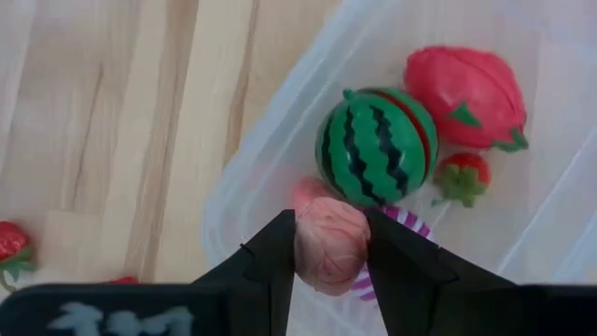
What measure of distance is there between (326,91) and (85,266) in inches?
8.36

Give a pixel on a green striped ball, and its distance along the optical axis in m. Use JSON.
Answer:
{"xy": [377, 145], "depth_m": 0.135}

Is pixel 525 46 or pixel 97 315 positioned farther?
pixel 525 46

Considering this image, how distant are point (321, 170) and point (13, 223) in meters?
0.240

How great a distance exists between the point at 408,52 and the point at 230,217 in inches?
6.41

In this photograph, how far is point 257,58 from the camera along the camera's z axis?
0.214 metres

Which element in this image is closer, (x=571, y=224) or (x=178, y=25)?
(x=571, y=224)

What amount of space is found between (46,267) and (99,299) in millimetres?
253

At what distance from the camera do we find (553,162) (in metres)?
0.182

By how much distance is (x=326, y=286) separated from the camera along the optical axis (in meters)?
0.091

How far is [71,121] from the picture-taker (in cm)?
22.8

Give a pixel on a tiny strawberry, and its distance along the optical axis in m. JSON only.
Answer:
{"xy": [461, 177], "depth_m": 0.168}

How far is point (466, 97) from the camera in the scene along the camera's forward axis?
145mm

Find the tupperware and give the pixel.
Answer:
[270,140]

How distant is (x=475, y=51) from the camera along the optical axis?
151 mm

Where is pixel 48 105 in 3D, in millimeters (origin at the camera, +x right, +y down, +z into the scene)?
(-196, -50, 232)

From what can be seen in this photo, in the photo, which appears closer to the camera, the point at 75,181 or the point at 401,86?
the point at 401,86

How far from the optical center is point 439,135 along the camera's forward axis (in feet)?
0.546

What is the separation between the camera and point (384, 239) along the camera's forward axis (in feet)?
0.269

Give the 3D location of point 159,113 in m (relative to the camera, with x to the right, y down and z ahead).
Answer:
(-0.102, -0.041, 0.219)
